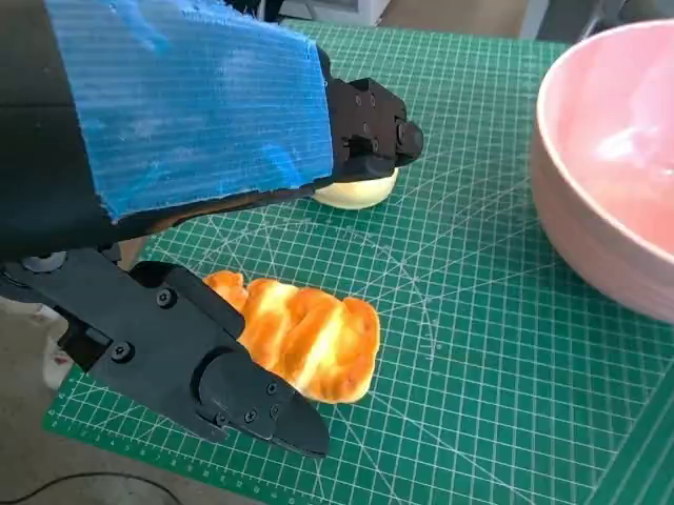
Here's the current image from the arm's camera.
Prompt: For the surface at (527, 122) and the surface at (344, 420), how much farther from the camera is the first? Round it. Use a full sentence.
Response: The difference in camera distance, the surface at (527, 122) minus the surface at (344, 420), is 5 in.

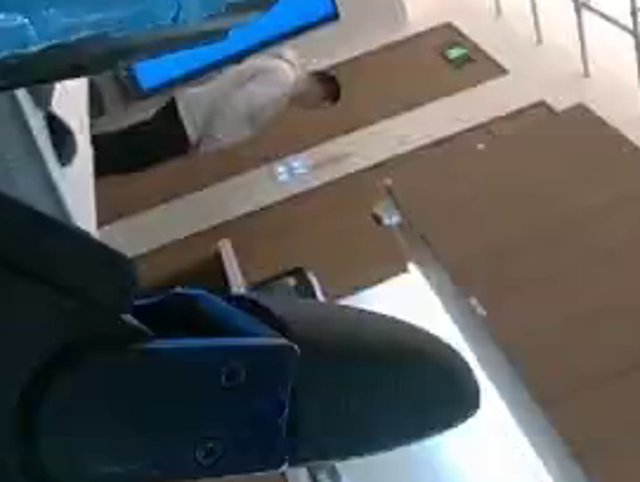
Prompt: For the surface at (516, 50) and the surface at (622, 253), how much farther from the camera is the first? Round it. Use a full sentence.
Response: The difference in camera distance, the surface at (516, 50) minus the surface at (622, 253), is 61 in.

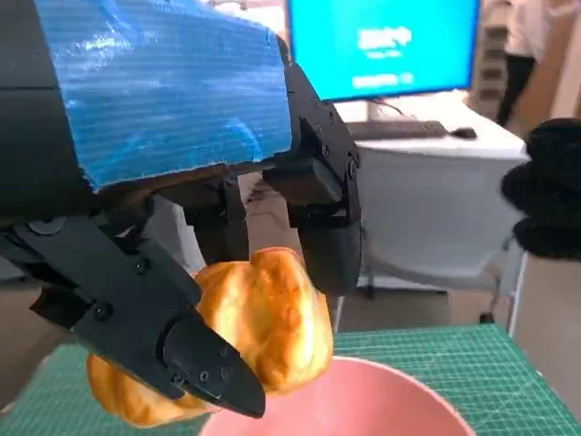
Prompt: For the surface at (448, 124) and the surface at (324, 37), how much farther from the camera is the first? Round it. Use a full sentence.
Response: The difference in camera distance, the surface at (448, 124) minus the surface at (324, 37), is 7 in.

